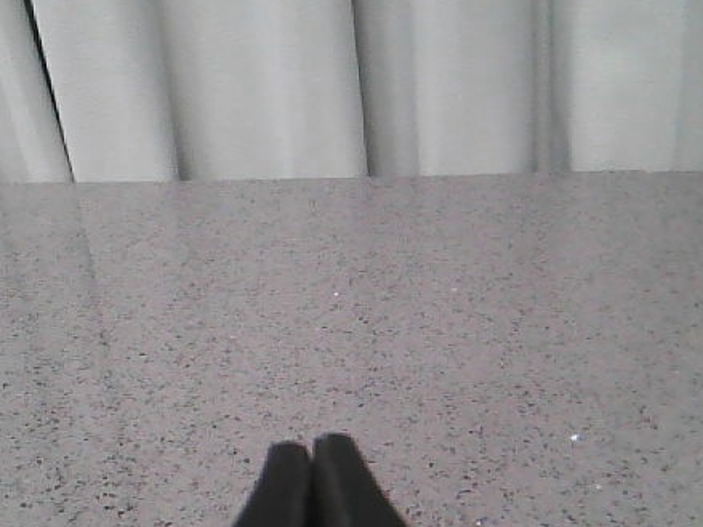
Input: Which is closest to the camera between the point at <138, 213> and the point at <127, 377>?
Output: point at <127, 377>
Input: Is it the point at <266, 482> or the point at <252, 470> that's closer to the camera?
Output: point at <266, 482>
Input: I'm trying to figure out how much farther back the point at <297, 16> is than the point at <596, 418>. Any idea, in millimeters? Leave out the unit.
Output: 249
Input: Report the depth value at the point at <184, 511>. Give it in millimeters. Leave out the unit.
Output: 328
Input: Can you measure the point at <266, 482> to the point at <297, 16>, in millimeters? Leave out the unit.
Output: 570
